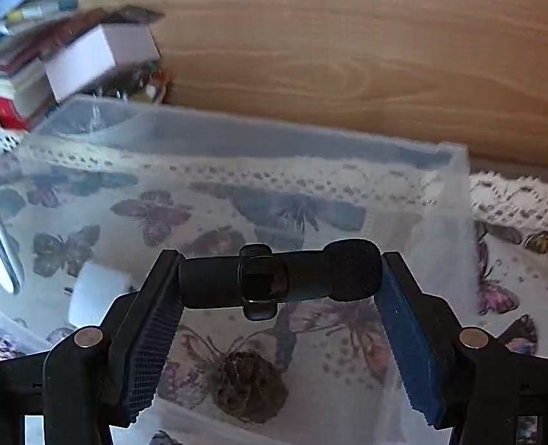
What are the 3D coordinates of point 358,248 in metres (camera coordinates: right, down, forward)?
(0.024, 0.008, 0.112)

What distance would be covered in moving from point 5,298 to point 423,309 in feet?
0.799

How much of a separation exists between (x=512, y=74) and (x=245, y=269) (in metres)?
0.274

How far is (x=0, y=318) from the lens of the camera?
0.199 m

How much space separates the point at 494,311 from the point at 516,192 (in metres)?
0.094

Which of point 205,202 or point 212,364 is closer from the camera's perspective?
point 212,364

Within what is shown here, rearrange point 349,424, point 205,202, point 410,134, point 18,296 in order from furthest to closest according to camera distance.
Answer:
point 410,134 > point 205,202 > point 18,296 > point 349,424

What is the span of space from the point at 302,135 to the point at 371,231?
0.080m

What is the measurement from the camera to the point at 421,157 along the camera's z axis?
0.647ft

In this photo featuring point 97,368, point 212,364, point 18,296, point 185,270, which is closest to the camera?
point 97,368

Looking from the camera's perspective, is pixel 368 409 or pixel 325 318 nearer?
pixel 368 409

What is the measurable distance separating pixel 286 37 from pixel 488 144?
0.196 meters

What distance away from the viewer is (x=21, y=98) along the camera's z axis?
26.5 centimetres

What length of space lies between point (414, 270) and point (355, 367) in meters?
0.072

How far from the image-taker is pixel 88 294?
0.178 meters

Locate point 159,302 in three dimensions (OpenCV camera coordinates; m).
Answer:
(-0.028, 0.020, 0.093)

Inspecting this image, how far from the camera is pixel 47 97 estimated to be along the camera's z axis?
11.48 inches

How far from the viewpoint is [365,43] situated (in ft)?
0.900

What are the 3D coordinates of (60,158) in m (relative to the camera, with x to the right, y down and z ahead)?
(-0.169, -0.046, 0.278)

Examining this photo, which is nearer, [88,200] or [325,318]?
[325,318]

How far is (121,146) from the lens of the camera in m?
0.275

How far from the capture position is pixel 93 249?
0.244 meters

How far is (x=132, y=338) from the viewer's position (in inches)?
3.08
